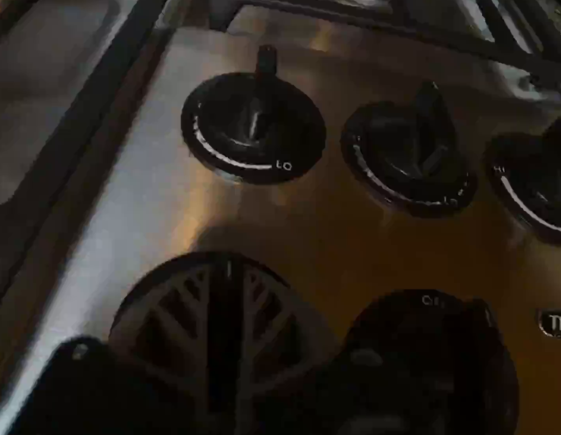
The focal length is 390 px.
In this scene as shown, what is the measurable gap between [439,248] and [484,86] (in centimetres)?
12.7

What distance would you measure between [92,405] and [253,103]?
0.121 m

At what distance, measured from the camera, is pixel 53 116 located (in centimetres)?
16.9

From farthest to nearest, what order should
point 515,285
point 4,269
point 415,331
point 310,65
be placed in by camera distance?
point 310,65 > point 515,285 > point 415,331 > point 4,269

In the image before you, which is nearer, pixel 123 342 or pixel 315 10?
pixel 123 342

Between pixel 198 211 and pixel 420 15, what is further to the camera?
pixel 420 15

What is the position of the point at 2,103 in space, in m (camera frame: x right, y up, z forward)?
(-0.142, 0.057, 0.167)

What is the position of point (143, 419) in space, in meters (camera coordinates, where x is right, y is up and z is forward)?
(-0.022, -0.034, 0.062)

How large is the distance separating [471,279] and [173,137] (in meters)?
0.138

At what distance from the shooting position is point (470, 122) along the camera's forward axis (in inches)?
8.25

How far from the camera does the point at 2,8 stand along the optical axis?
0.552ft

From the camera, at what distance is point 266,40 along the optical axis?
0.682 feet

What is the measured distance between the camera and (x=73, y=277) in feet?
0.411

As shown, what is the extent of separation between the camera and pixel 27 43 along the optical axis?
0.616 feet

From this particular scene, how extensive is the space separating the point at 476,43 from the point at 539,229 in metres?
0.113

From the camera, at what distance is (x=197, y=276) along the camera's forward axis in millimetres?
107

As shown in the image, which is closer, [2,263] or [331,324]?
[2,263]

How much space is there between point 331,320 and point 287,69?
130 millimetres

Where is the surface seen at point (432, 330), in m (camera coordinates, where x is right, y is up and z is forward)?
(0.052, -0.039, 0.137)

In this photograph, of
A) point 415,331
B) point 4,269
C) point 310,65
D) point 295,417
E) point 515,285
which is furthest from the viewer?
point 310,65

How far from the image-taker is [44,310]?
0.118 m

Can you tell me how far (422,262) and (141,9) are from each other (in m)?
0.177

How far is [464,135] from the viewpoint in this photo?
203 mm
